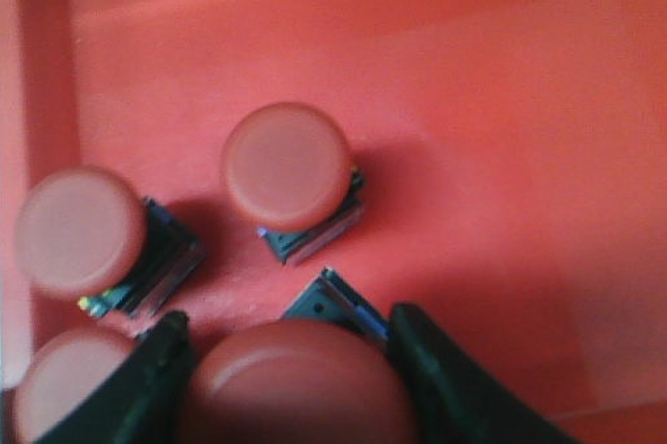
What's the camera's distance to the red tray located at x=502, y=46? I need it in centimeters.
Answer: 26.8 cm
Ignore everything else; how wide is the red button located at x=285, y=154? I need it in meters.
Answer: 0.036 m
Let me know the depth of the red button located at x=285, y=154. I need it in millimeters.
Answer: 185 mm
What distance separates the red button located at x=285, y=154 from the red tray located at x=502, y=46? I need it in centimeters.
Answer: 13.1 cm
